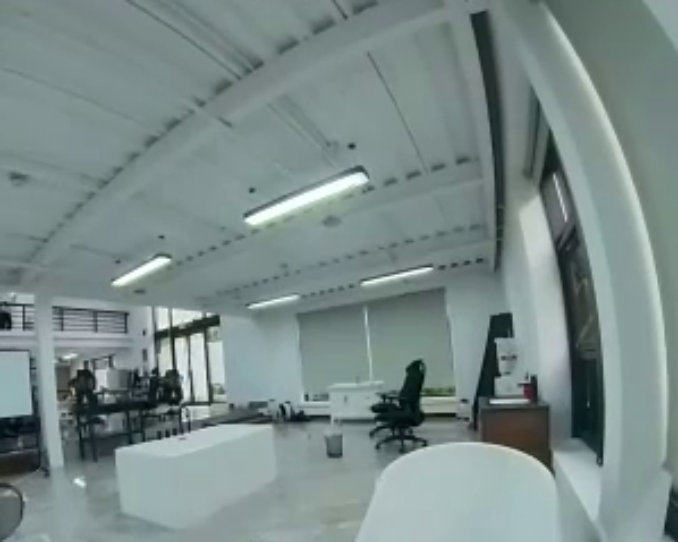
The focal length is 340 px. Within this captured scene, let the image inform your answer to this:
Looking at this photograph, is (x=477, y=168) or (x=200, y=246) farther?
(x=200, y=246)

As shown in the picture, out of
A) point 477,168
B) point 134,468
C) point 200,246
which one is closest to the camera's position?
point 134,468

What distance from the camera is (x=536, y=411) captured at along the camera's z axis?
2.16 m

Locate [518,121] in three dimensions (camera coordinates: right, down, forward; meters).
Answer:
(1.236, -1.056, 2.403)

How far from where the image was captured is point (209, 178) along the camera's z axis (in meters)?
3.04

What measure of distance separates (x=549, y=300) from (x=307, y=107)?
7.582ft

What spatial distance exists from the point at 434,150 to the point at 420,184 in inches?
17.97

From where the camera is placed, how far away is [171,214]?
11.319ft

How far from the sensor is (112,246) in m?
3.78

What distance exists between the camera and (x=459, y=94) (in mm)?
2538

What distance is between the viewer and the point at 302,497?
2.46 m

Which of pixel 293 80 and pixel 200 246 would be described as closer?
pixel 293 80

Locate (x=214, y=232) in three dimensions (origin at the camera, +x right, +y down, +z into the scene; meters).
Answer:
(-1.481, -0.518, 4.116)

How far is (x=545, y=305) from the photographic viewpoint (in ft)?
9.00

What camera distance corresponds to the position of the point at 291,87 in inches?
81.83

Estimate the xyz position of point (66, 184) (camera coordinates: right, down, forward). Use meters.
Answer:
(-2.280, -0.916, 2.512)

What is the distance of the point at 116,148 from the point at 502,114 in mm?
2798

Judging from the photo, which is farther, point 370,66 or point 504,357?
point 504,357

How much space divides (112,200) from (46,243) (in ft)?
4.98

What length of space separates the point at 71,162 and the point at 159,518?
9.570 feet

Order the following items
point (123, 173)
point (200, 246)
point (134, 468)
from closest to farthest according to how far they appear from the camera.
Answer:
point (134, 468)
point (123, 173)
point (200, 246)

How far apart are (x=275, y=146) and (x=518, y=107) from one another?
5.733 feet

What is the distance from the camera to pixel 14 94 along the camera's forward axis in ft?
5.03
